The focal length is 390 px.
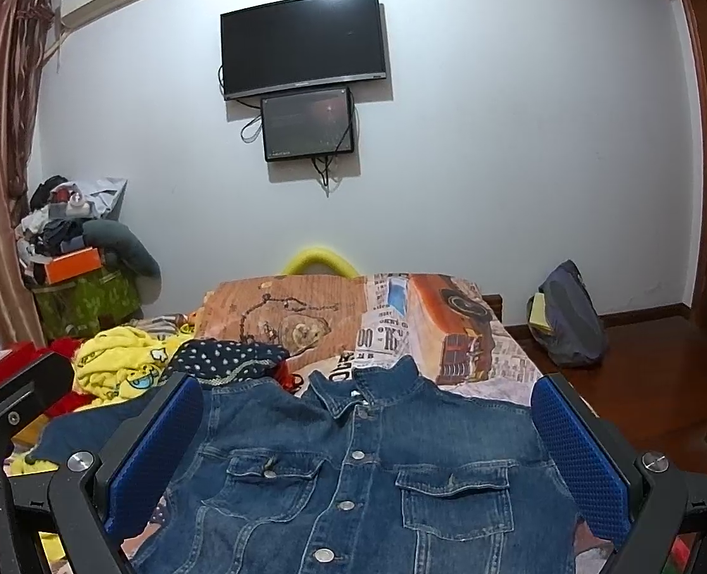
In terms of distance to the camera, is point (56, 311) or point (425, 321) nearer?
point (425, 321)

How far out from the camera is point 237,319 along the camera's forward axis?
888 millimetres

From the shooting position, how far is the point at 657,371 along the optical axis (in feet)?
4.39

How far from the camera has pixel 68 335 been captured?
1505mm

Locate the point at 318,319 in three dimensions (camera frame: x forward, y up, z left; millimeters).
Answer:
(954, -81, 86)

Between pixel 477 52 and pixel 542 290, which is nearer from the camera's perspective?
pixel 477 52

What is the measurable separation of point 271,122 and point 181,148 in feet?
1.65

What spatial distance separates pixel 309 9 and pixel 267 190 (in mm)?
848

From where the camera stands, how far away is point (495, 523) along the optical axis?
0.31 metres

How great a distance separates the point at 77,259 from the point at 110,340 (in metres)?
0.92

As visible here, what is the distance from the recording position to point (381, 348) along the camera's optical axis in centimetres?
78.7

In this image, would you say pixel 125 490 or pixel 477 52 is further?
pixel 477 52

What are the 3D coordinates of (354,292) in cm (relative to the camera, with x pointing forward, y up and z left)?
(104.7, -1.5, -0.3)

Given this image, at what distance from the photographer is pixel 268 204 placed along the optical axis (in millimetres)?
1724

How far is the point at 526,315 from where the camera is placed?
5.522 ft

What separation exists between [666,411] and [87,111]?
309.6cm

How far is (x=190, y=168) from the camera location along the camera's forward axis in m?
1.69

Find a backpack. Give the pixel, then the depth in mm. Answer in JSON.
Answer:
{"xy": [569, 318], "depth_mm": 1519}
